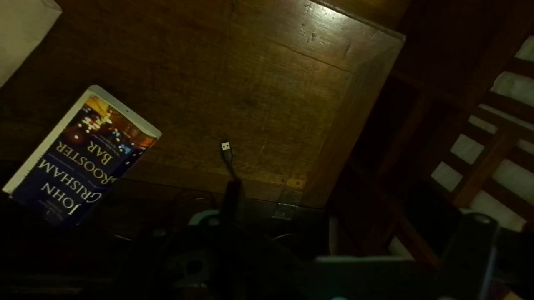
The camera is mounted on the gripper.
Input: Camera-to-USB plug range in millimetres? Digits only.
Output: 488
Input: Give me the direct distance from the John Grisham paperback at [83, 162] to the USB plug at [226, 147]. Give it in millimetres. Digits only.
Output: 198
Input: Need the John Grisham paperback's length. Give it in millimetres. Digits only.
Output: 198
